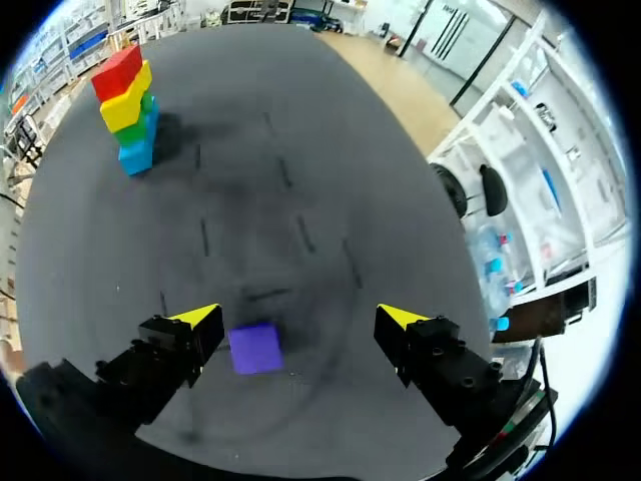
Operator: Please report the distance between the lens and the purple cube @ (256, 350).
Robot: 11.4 cm
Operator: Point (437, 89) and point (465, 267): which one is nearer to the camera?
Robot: Point (465, 267)
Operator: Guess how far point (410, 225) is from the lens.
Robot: 21.2 cm
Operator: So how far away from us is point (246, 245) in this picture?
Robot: 16.9 cm
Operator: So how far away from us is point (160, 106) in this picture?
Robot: 20.7 cm
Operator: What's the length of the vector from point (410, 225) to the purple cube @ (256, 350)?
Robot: 19.2 cm
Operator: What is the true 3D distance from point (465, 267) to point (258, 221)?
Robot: 25.1 cm
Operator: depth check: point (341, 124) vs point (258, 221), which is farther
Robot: Point (341, 124)
